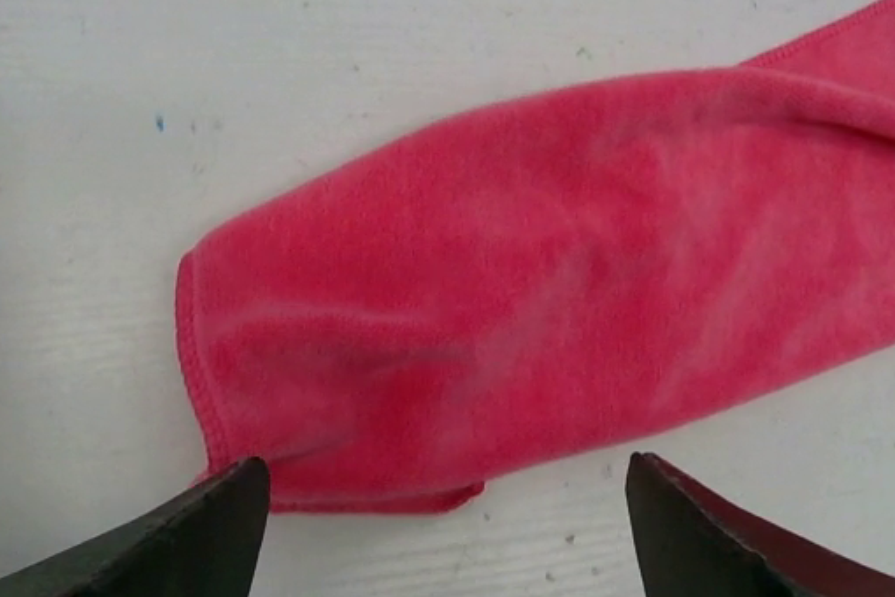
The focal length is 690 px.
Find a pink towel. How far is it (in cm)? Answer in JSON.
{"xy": [558, 273], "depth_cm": 24.2}
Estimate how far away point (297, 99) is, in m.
0.238
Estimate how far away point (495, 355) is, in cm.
23.4
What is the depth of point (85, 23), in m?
0.223
